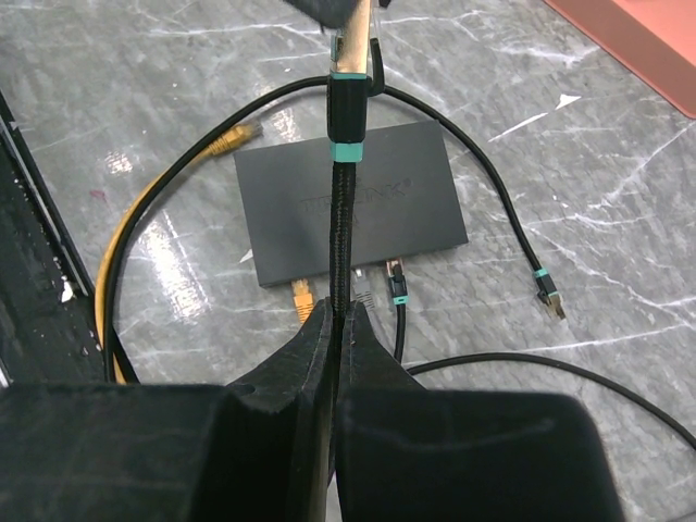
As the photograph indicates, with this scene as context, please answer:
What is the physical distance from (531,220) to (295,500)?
1.111ft

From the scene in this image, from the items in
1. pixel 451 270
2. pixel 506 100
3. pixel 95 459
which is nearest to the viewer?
pixel 95 459

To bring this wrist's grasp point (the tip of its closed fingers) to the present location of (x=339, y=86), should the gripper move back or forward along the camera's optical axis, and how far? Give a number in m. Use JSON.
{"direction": "back", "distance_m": 0.046}

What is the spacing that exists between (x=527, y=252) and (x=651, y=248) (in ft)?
0.387

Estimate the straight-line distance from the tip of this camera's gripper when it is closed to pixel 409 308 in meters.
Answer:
0.196

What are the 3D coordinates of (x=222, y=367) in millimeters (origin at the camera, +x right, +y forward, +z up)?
(-99, 316, -80)

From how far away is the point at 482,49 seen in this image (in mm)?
372

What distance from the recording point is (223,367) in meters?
0.316

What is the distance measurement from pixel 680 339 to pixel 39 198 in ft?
1.730

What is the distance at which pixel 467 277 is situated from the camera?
0.346 meters

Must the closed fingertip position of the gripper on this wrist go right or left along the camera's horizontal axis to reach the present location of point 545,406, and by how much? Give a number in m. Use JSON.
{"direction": "right", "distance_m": 0.020}

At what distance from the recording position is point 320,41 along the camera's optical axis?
0.354 m

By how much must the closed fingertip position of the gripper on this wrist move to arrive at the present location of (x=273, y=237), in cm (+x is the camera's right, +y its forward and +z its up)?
(-5.4, 15.7, 3.4)

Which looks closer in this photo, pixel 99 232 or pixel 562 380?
pixel 99 232

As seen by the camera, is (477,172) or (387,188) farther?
(477,172)

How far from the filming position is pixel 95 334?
0.307m

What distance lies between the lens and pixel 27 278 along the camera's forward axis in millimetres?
305

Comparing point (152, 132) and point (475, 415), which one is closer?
point (475, 415)

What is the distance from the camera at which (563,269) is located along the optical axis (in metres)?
0.357

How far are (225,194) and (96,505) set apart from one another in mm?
320

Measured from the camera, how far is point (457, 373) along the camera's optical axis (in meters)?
0.336

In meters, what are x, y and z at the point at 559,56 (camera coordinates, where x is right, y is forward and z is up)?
(0.182, 0.380, 0.182)

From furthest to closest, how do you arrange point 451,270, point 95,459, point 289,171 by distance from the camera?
1. point 451,270
2. point 289,171
3. point 95,459

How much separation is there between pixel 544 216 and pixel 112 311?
1.142 ft

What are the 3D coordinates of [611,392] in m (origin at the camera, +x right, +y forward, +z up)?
(0.211, 0.350, -0.110)

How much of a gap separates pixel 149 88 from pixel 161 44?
0.039 metres

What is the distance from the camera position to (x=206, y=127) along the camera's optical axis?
13.18 inches
